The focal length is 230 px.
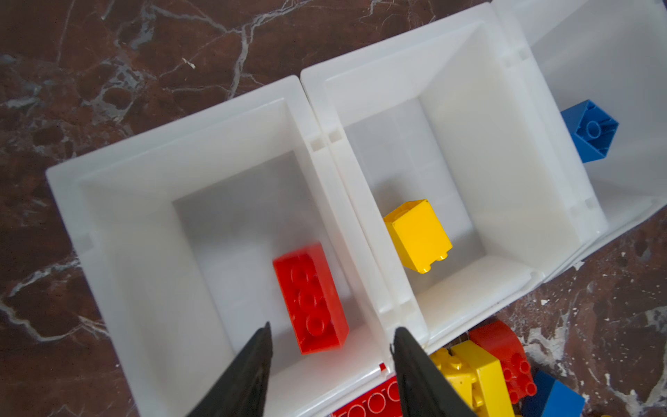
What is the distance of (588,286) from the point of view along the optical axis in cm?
22.1

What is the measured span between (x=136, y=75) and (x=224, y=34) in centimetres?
7.6

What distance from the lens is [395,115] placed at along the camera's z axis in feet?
0.675

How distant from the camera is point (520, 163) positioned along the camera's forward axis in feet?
0.480

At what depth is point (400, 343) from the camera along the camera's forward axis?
0.084 metres

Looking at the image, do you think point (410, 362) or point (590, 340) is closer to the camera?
point (410, 362)

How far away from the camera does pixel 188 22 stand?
19.3 cm

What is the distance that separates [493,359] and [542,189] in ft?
0.394

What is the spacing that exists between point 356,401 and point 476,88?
8.55 inches

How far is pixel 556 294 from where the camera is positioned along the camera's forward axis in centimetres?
21.6

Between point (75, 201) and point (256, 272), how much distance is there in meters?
0.108

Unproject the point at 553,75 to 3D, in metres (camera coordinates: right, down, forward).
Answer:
(0.202, -0.112, 0.214)

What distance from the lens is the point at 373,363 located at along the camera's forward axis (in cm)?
14.7

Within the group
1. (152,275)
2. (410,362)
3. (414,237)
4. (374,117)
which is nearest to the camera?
(410,362)

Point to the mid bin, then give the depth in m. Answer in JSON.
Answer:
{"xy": [504, 152], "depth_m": 0.153}

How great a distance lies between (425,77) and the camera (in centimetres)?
17.6

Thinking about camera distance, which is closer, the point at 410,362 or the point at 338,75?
the point at 410,362

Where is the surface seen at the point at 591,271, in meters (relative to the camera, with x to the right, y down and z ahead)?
(0.246, 0.057, 0.222)
